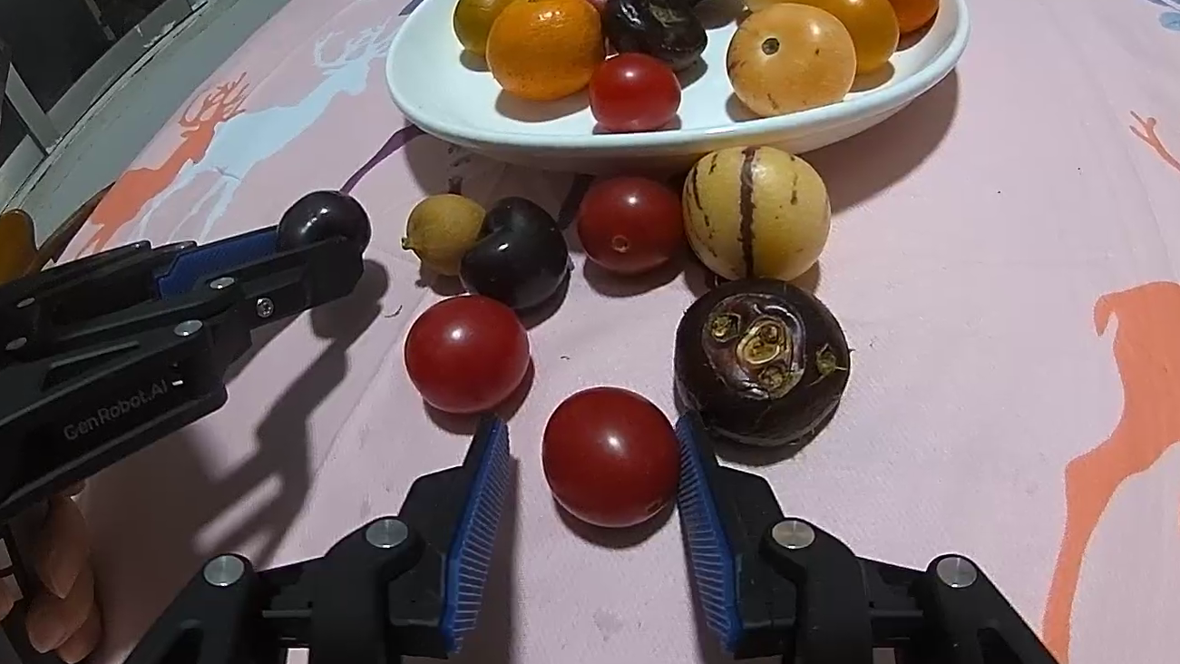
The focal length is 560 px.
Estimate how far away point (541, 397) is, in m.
0.145
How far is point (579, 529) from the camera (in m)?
0.121
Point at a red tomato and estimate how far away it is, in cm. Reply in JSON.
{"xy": [609, 454], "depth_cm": 10.5}
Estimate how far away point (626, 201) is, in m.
0.146
